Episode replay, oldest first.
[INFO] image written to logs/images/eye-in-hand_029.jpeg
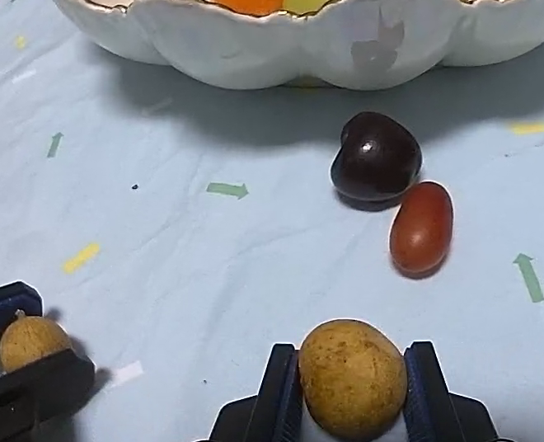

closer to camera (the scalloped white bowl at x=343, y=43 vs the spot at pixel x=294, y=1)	The scalloped white bowl at x=343, y=43.
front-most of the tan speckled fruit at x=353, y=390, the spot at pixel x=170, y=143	The tan speckled fruit at x=353, y=390.
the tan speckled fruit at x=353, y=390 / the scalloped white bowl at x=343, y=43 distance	4 inches.
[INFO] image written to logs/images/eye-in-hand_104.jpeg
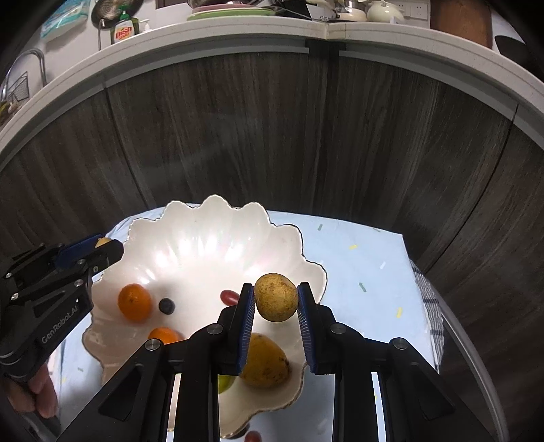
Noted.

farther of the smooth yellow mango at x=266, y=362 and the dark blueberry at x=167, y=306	The dark blueberry.
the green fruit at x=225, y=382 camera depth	6 inches.
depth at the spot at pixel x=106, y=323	7 inches.
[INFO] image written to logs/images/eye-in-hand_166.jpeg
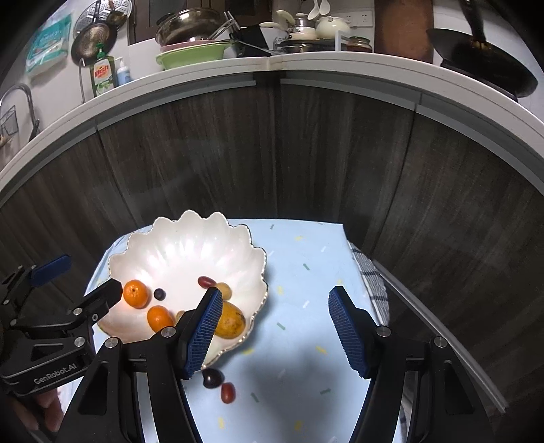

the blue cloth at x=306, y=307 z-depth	12 inches.
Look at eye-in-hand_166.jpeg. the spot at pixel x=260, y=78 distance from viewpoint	16 inches.
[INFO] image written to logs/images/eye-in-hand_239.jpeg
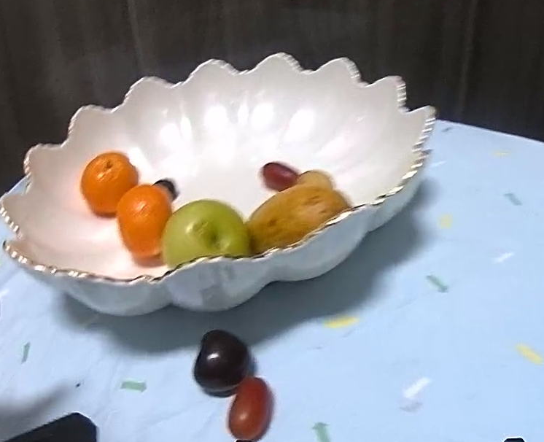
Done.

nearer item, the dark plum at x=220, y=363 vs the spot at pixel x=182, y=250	The dark plum at x=220, y=363.
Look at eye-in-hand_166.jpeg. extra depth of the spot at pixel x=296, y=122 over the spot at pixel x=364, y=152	5 inches.
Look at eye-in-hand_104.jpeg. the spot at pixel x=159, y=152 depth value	13 inches.
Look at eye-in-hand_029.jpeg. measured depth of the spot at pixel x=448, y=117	7 inches.
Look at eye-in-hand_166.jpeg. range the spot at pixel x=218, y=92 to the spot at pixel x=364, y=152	14 inches.
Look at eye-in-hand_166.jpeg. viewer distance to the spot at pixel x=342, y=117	13 inches.
